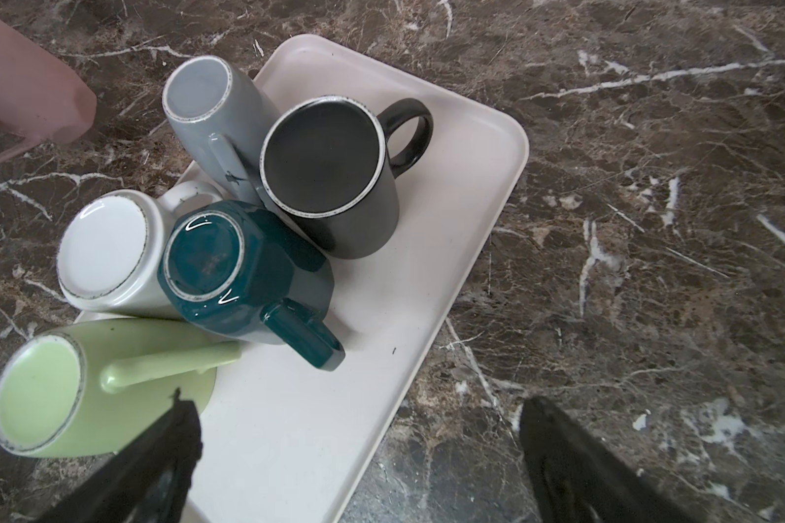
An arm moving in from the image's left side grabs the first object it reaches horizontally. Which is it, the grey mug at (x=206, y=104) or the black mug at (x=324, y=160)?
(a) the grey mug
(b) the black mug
(a)
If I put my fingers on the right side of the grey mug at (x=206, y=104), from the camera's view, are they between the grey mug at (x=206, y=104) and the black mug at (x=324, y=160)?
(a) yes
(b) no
(a)
